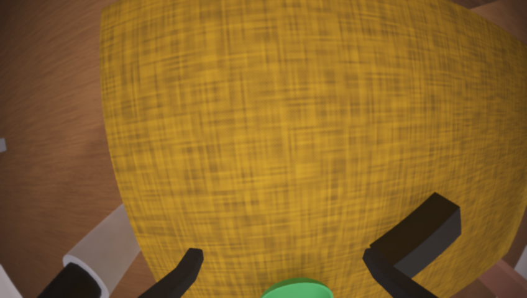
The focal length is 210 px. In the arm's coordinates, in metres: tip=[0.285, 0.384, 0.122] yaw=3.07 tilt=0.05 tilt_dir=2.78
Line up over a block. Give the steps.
Block: pixel (421, 235)
Spot straight below the gripper: (277, 210)
Gap right in the image ≈ 0.147 m
Gap up in the image ≈ -0.022 m
Image right, in the arm's axes = (cos(yaw), sin(yaw)) = (cos(3.07), sin(3.07)) = (-0.997, 0.072)
Image up, in the arm's axes = (-sin(yaw), cos(yaw)) = (-0.072, -0.997)
Move = gap right × image right + gap up × image up = 0.147 × (-0.997, 0.072) + (-0.022) × (-0.072, -0.997) = (-0.145, 0.033) m
New position = tip + move = (0.285, 0.384) + (-0.145, 0.033) = (0.140, 0.417) m
Length of the move = √((-0.145)² + 0.033²) = 0.149 m
Lined up already (within 0.02 m)? 0.149 ≥ 0.02, so no
